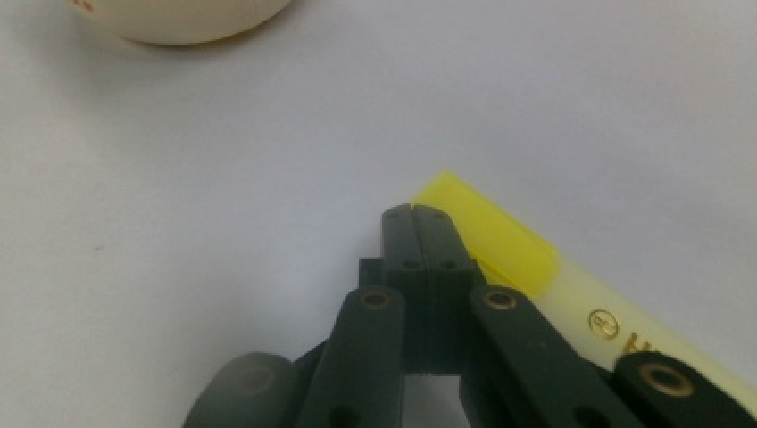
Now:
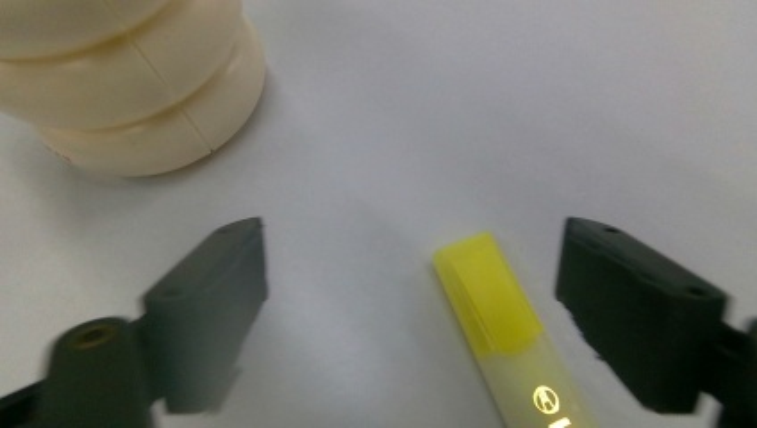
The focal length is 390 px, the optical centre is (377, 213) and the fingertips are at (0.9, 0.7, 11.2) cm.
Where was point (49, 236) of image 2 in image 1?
[57, 103]
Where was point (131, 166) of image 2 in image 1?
[167, 25]
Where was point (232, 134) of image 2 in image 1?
[282, 6]
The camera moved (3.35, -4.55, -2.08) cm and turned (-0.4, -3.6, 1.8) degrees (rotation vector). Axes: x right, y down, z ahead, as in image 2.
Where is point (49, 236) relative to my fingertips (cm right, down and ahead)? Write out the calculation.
Match in image 1: (57, 103)
Lens distortion: small
Without the rotation = (57, 103) rotated by (0.4, 3.6, -1.8) degrees = (92, 115)
Shift in y = 115 - 236 = -121 px
Pixels from centre = 115 - 213 = -98 px
Depth = (focal length * move down - pixels from centre * move ahead) / shift = (390 * (-4.55) - (-98) * (-2.08)) / (-121) = (-1774.5 - 203.84) / (-121) = -1978.34 / (-121) = 16.3 cm
Right of the camera ≈ -13.9 cm
Down from the camera ≈ 1.0 cm
Offset = (right, down, depth) - fingertips = (-13.9, 1.0, 16.3) - (0.9, 0.7, 11.2) = (-14.8, 0.3, 5.1) cm
If I closed now, would that point be between the fingertips? no
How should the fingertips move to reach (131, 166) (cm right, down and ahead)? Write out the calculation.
Match in image 1: (167, 25)
Lens distortion: small
Without the rotation = (167, 25) rotated by (0.4, 3.6, -1.8) degrees = (191, 34)
Shift in y = 34 - 166 = -132 px
Pixels from centre = 34 - 213 = -179 px
Depth = (focal length * move down - pixels from centre * move ahead) / shift = (390 * (-4.55) - (-179) * (-2.08)) / (-132) = (-1774.5 - 372.32) / (-132) = -2146.82 / (-132) = 16.3 cm
Right of the camera ≈ -10.5 cm
Down from the camera ≈ -2.0 cm
Offset = (right, down, depth) - fingertips = (-10.5, -2.0, 16.3) - (0.9, 0.7, 11.2) = (-11.4, -2.7, 5.1) cm
If I closed now, would that point be between the fingertips? no
